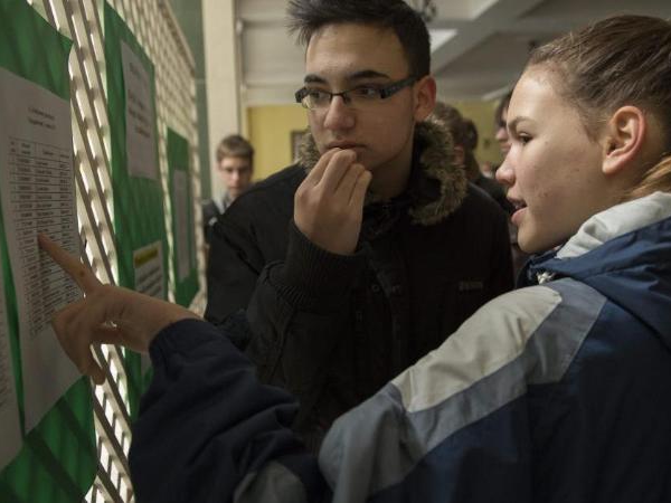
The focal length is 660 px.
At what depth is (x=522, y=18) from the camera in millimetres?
6067

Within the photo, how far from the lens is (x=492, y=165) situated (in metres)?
6.09

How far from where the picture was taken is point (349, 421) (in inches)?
22.3

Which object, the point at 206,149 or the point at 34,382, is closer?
the point at 34,382

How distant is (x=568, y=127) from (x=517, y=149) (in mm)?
72

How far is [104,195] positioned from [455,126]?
1.69 m

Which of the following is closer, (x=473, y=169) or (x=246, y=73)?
(x=473, y=169)

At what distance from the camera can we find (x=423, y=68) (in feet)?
4.08

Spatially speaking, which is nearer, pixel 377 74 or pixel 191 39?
pixel 377 74

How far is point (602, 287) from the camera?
600 millimetres

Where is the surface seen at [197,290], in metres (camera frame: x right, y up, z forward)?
(-0.43, -0.12, 2.04)

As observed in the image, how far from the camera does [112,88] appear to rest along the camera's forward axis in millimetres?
992

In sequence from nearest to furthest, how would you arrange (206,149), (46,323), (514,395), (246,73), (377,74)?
(514,395), (46,323), (377,74), (206,149), (246,73)

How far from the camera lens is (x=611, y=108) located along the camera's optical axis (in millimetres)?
735

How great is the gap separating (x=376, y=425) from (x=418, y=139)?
32.9 inches

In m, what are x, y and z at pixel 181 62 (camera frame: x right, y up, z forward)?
(-0.47, 0.58, 2.02)

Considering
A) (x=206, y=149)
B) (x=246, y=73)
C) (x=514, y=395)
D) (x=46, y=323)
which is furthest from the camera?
(x=246, y=73)

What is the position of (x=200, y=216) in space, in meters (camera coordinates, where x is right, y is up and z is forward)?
(-0.51, 0.13, 2.52)

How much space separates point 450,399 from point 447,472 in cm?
6

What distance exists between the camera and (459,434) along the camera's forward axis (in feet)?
1.78

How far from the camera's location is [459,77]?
9911 millimetres

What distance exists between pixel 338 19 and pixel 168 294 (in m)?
0.69

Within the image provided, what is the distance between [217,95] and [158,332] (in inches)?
131
